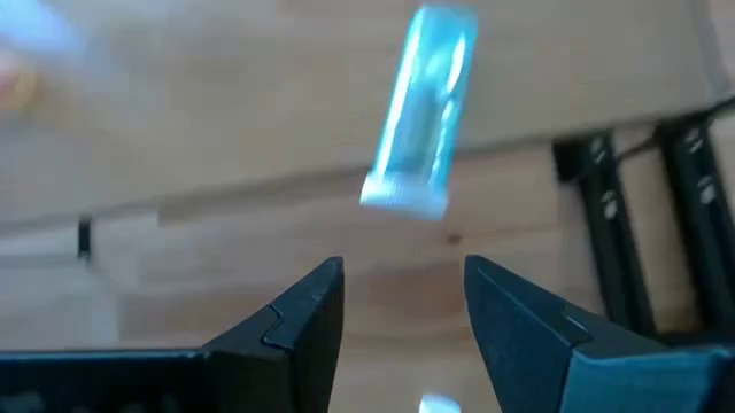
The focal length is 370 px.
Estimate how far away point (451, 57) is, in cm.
11.9
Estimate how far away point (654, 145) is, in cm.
25.2
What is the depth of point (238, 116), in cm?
14.6
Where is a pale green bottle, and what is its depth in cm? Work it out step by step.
Position in the image: (419, 109)
Edge pixels: (390, 101), (461, 116)
Size in the image = sqrt((461 - 390)^2 + (116 - 101)^2) = 73 px
Real size ≈ 2.4 cm
Depth = focal length * real size / size in the image = 370 * 2.4 / 73 = 12.2 cm
